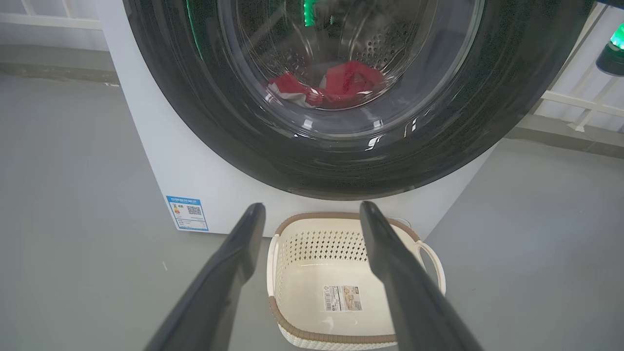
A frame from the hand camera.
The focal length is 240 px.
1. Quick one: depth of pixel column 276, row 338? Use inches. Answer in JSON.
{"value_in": 16.5}
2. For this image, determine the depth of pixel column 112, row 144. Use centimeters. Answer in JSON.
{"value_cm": 74.5}
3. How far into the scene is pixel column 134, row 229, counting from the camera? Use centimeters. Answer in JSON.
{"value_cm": 54.7}
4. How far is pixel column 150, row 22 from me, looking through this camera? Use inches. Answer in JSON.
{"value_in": 9.6}
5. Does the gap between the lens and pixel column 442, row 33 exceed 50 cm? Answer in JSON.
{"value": false}
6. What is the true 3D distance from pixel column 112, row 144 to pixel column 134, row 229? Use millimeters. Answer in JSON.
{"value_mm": 369}
